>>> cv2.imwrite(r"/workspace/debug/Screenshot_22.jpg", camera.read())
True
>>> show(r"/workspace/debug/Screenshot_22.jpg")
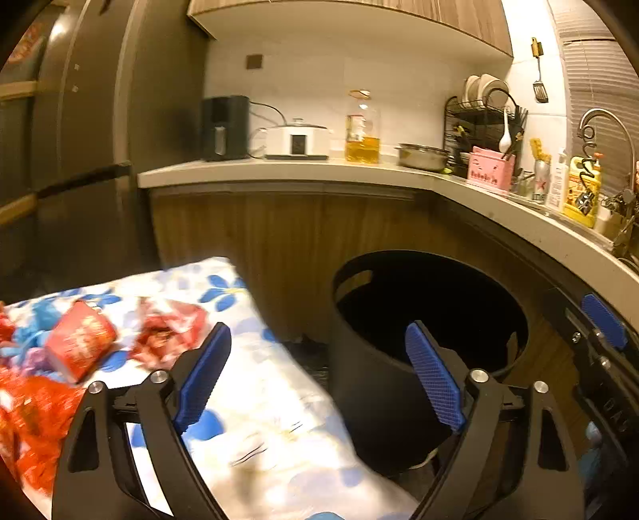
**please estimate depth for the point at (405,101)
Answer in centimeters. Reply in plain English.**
From where the picture was taken, the point at (405,101) is about 105.5 centimetres away.

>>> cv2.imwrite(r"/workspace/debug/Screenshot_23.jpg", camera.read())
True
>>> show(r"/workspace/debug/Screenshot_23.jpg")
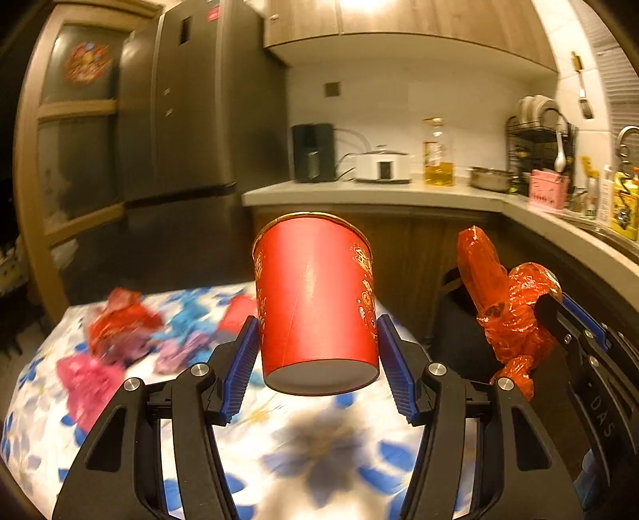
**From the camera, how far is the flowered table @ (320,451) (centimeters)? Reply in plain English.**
The depth of the flowered table @ (320,451) is 18.8 centimetres.

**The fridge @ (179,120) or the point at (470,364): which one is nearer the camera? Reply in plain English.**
Of the two, the fridge @ (179,120) and the point at (470,364), the one nearest the camera is the point at (470,364).

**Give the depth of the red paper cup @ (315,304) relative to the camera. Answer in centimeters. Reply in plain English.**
The camera is separated from the red paper cup @ (315,304) by 9.9 centimetres.

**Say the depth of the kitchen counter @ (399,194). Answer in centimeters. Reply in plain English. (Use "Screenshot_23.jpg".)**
The kitchen counter @ (399,194) is at a depth of 78.7 centimetres.

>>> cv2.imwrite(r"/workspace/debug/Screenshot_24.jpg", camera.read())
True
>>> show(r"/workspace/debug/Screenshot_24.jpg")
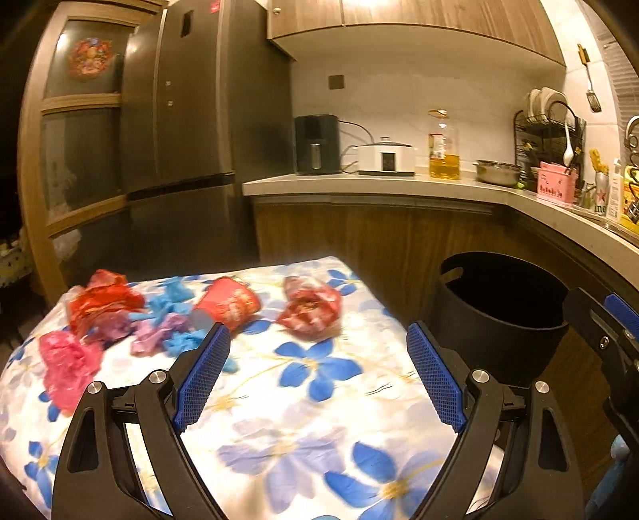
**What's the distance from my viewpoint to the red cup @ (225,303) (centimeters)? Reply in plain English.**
The depth at the red cup @ (225,303) is 29.4 centimetres.

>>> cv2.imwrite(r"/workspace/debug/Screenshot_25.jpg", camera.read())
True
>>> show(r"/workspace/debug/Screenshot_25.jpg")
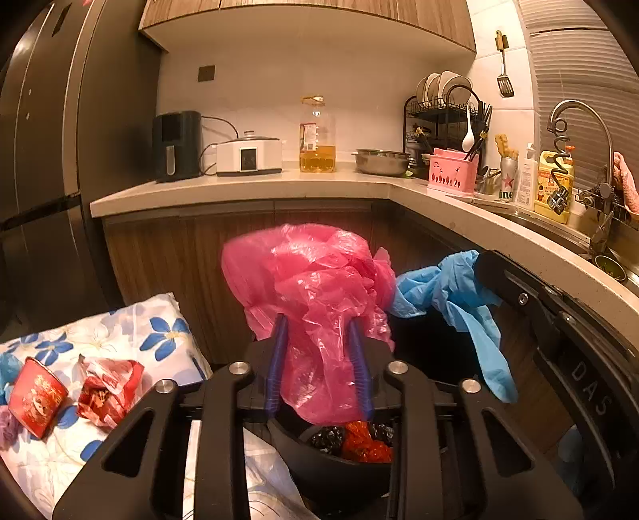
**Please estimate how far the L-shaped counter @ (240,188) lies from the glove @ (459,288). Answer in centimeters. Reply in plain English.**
The straight-line distance between the L-shaped counter @ (240,188) and the glove @ (459,288) is 62.8 centimetres.

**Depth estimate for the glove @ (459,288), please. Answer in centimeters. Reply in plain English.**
The glove @ (459,288) is at a depth of 12.0 centimetres.

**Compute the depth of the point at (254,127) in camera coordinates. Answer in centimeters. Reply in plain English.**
From the viewpoint of this photo, the point at (254,127) is 104.4 centimetres away.

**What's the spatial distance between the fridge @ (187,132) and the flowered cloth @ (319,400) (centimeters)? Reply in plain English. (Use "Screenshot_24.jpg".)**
The distance from the fridge @ (187,132) to the flowered cloth @ (319,400) is 95.8 centimetres.

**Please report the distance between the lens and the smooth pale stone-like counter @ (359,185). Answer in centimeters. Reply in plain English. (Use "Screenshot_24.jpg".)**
The smooth pale stone-like counter @ (359,185) appears at a camera distance of 79.3 centimetres.

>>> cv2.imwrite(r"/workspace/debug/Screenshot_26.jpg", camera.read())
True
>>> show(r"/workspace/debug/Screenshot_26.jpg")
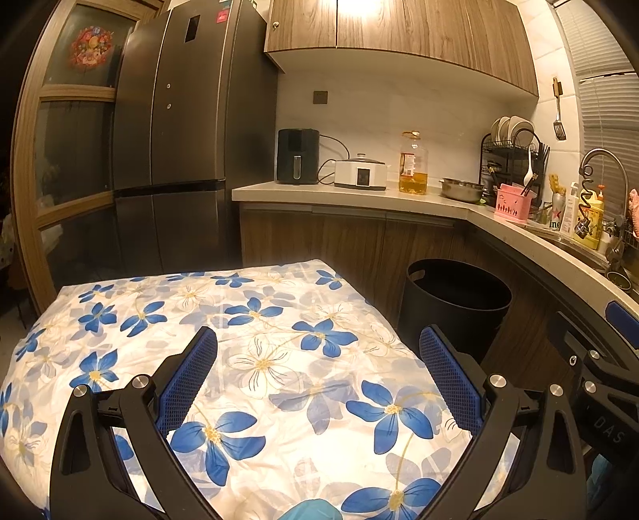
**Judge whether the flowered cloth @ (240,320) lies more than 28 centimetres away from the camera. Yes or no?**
yes

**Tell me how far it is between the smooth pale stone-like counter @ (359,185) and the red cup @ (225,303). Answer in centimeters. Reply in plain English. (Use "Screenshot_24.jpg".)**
The real-world distance between the smooth pale stone-like counter @ (359,185) and the red cup @ (225,303) is approximately 63.9 centimetres.

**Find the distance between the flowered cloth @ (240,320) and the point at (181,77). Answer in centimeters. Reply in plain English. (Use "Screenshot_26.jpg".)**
The point at (181,77) lies at a distance from the flowered cloth @ (240,320) of about 100.9 centimetres.

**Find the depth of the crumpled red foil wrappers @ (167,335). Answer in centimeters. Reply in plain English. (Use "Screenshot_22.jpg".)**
By my estimate, the crumpled red foil wrappers @ (167,335) are 20.3 centimetres from the camera.

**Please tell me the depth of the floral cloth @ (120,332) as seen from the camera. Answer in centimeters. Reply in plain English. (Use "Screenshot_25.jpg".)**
Seen from the camera, the floral cloth @ (120,332) lies at a depth of 28.9 centimetres.

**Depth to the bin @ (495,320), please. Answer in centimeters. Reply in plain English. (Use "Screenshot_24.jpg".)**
Seen from the camera, the bin @ (495,320) lies at a depth of 19.7 centimetres.

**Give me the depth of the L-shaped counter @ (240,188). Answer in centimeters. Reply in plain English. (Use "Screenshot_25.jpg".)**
Measured from the camera, the L-shaped counter @ (240,188) is 63.3 centimetres away.

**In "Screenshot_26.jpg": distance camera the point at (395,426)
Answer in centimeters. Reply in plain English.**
Seen from the camera, the point at (395,426) lies at a depth of 22.3 centimetres.

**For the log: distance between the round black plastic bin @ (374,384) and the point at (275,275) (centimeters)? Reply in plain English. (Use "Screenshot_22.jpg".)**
A straight line from the round black plastic bin @ (374,384) to the point at (275,275) would be 70.2 centimetres long.

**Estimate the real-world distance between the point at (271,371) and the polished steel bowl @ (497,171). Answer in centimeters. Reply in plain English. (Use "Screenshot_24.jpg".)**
The point at (271,371) and the polished steel bowl @ (497,171) sit about 122.2 centimetres from each other.

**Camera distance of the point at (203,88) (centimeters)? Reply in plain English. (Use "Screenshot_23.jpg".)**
By my estimate, the point at (203,88) is 66.4 centimetres from the camera.

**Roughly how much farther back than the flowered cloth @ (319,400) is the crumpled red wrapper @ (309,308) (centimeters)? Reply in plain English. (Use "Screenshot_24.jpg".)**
Seen from the camera, the crumpled red wrapper @ (309,308) lies further off than the flowered cloth @ (319,400) by about 10.6 centimetres.

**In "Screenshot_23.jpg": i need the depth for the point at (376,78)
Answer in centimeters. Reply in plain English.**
From the lens, the point at (376,78) is about 108.3 centimetres away.

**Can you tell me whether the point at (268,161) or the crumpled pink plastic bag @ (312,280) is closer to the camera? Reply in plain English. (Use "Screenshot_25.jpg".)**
Of the point at (268,161) and the crumpled pink plastic bag @ (312,280), the shallower in depth is the crumpled pink plastic bag @ (312,280).

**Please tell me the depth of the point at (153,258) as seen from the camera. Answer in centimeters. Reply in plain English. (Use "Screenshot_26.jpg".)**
Looking through the camera, the point at (153,258) is about 102.1 centimetres away.

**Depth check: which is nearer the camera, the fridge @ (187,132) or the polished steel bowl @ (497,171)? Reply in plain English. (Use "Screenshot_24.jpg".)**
From the camera's viewpoint, the closer of the fridge @ (187,132) and the polished steel bowl @ (497,171) is the fridge.

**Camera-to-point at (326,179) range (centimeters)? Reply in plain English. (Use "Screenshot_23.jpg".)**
From the lens, the point at (326,179) is about 114.7 centimetres away.

